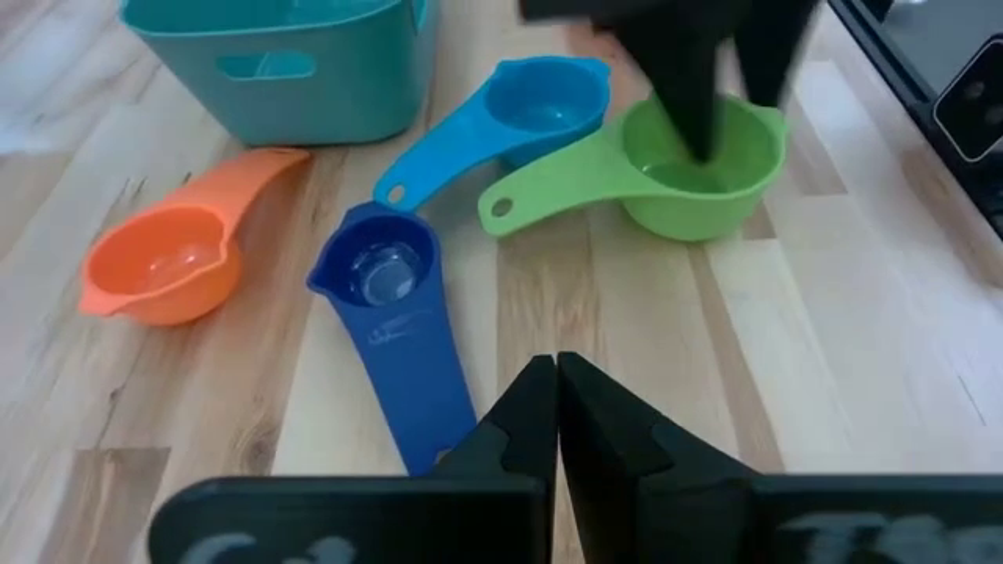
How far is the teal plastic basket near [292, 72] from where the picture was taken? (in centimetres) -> 26 centimetres
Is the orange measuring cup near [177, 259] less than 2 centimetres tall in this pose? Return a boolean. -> false
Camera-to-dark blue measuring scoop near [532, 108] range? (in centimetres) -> 28 centimetres
